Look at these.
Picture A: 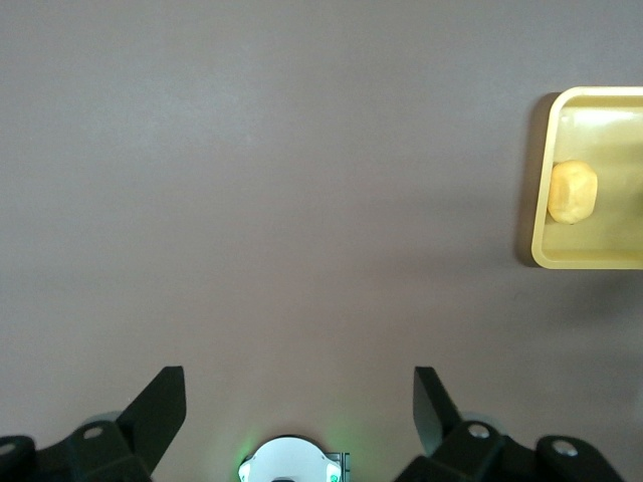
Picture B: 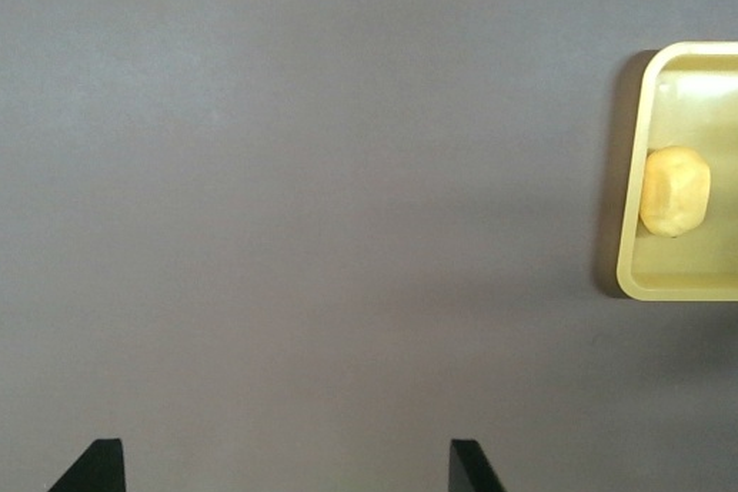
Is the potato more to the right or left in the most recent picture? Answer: Right
